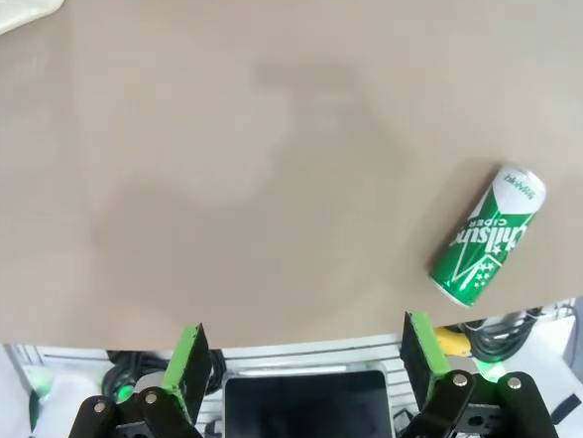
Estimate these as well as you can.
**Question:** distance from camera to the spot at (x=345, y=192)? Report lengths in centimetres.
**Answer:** 30.5

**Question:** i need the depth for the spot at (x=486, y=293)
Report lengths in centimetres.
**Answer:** 34.8

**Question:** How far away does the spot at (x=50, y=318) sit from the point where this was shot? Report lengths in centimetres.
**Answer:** 32.5

